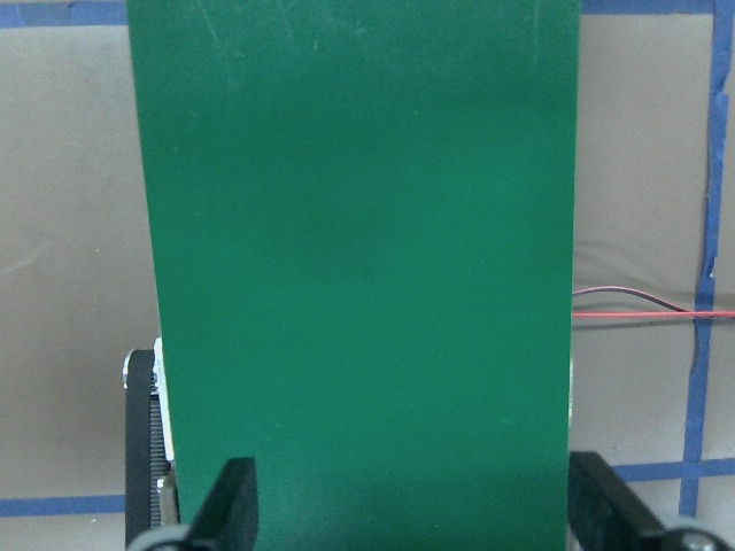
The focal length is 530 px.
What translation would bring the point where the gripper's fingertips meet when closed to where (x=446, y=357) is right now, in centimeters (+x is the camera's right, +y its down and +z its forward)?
(1.6, -2.8, 3.5)

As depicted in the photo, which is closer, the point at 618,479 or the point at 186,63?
the point at 618,479

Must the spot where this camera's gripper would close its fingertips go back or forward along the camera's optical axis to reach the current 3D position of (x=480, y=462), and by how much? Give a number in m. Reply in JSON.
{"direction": "forward", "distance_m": 0.043}

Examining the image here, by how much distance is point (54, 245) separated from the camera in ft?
0.833

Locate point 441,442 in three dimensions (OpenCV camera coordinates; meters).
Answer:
(0.027, 0.063, 0.201)

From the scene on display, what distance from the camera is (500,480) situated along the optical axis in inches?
8.05

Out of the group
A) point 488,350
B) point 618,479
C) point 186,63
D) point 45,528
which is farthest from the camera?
point 45,528

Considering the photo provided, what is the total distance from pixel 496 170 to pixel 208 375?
125 millimetres

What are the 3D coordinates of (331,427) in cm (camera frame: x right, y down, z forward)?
(-1.4, 5.6, 19.8)

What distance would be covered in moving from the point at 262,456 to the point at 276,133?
117 mm

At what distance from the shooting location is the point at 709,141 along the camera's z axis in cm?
25.9

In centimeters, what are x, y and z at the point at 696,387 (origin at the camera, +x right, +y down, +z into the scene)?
(17.2, 5.9, 28.0)

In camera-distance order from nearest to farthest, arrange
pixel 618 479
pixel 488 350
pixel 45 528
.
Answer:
pixel 618 479 < pixel 488 350 < pixel 45 528

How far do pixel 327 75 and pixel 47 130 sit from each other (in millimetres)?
151

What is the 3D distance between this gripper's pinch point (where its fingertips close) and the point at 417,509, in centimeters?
5.6

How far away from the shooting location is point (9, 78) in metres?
0.241

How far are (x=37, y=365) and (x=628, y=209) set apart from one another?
0.302 metres

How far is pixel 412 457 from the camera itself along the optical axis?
20.2 centimetres

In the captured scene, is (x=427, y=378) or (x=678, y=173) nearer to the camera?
(x=427, y=378)

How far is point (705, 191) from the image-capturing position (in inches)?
10.36

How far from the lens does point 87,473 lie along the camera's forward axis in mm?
273

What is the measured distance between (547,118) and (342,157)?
71mm

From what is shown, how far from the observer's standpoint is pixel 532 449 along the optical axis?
0.664 ft

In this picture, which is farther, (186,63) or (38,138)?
(38,138)

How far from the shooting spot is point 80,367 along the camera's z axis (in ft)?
0.867

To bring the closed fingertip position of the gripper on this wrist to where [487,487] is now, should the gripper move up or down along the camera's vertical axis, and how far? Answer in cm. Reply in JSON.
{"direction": "down", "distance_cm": 2.4}

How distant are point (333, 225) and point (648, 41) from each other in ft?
0.600
